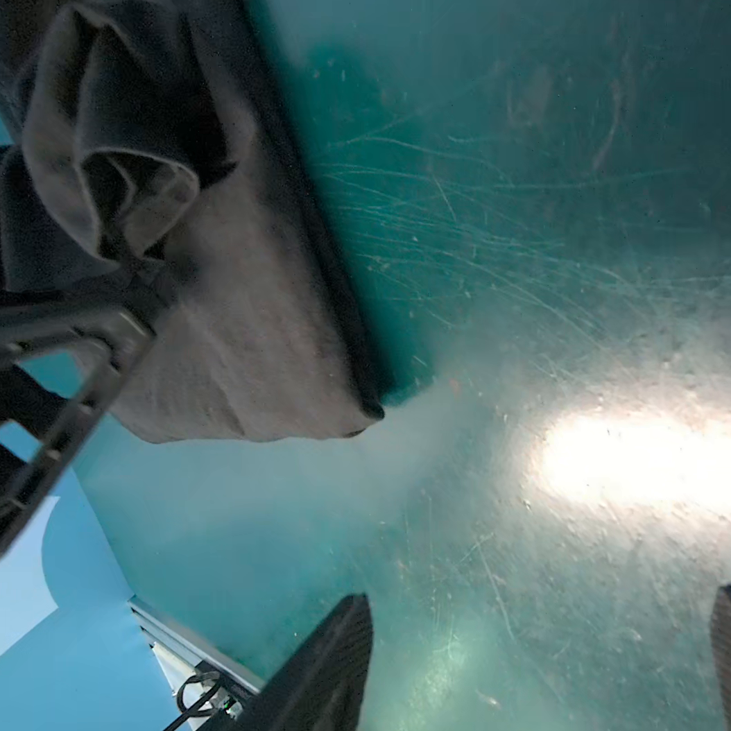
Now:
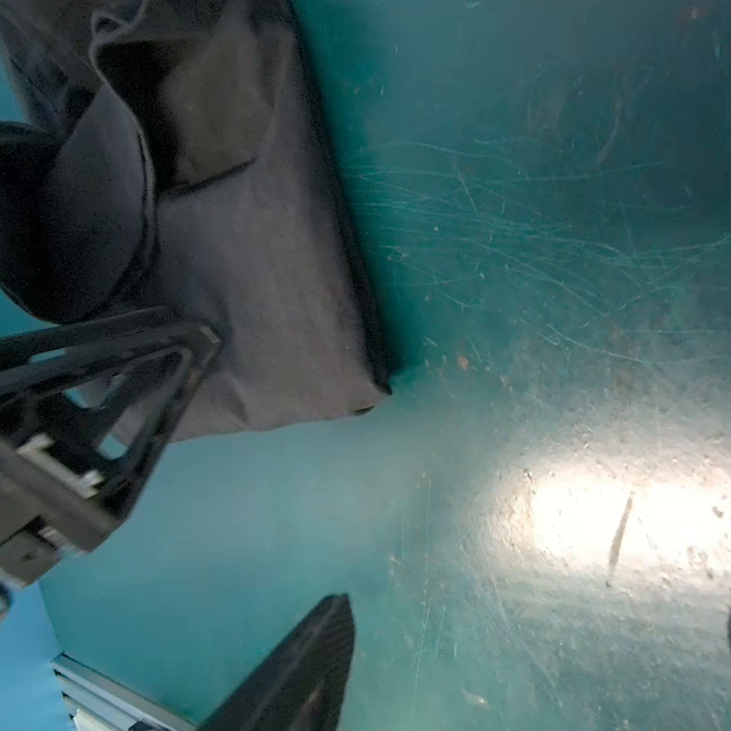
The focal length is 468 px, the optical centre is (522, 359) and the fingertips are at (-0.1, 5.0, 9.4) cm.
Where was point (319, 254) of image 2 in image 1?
[289, 275]
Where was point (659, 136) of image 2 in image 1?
[669, 137]
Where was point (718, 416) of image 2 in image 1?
out of view
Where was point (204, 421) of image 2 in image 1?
[203, 430]
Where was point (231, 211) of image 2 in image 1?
[194, 227]
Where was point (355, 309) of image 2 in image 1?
[336, 333]
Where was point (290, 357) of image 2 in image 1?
[275, 380]
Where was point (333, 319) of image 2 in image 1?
[313, 345]
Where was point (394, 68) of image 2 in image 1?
[354, 47]
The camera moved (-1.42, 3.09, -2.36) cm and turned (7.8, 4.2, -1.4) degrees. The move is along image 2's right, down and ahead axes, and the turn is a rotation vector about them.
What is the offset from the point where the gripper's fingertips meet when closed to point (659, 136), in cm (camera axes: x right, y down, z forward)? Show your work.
Same point in image 1: (669, 137)
Lens distortion: small
Without the rotation = (669, 137) rotated by (-7.8, -4.2, 1.4) degrees = (630, 217)
Parallax in y = 217 - 136 = 81 px
Pixels from centre = 217 - 359 = -142 px
Depth = (focal length × move down - pixels from centre × move ahead) / parallax = (468 × 3.09 - (-142) × (-2.36)) / 81 = (1446.12 - 335.12) / 81 = 1111 / 81 = 13.7 cm
Right of the camera ≈ 4.0 cm
Down from the camera ≈ -6.1 cm
From the fingertips = (right, down, depth) - fingertips = (4.0, -6.1, 13.7) - (-0.1, 5.0, 9.4) = (4.1, -11.1, 4.3) cm
Is that point where the fingertips would close? no
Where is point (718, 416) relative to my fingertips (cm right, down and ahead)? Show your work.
Same point in image 1: out of view, so can't triangulate
Depth ≈ 15.1 cm
Right of the camera = (x - centre x) × depth / focal length = (718 - 522) × 15.1 / 468 = 6.3 cm
Down from the camera = (y - centre y) × depth / focal length = (416 - 359) × 15.1 / 468 = 1.8 cm
From the fingertips = (right, down, depth) - fingertips = (6.3, 1.8, 15.1) - (-0.1, 5.0, 9.4) = (6.4, -3.2, 5.7) cm
Is that point where the fingertips would close? no
